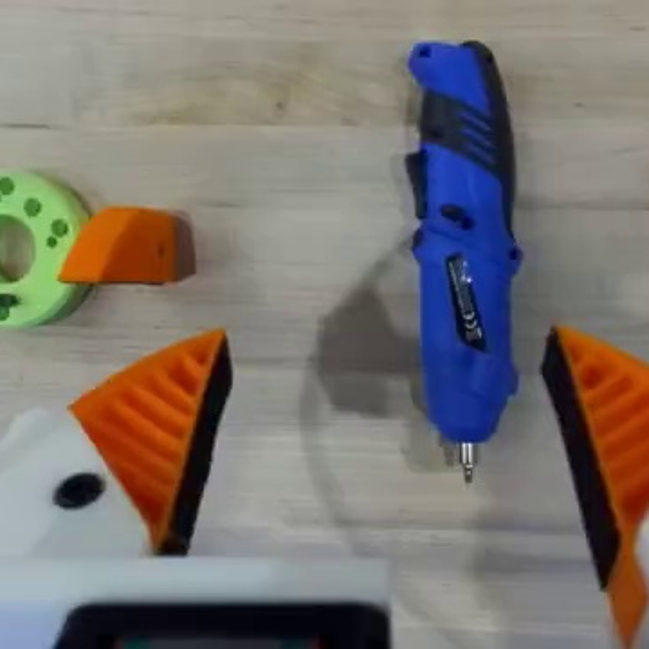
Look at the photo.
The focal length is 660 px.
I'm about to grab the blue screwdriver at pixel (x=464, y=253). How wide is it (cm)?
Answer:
Just about 5.3 centimeters.
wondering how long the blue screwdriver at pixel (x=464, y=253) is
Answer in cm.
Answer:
19.9 centimeters.
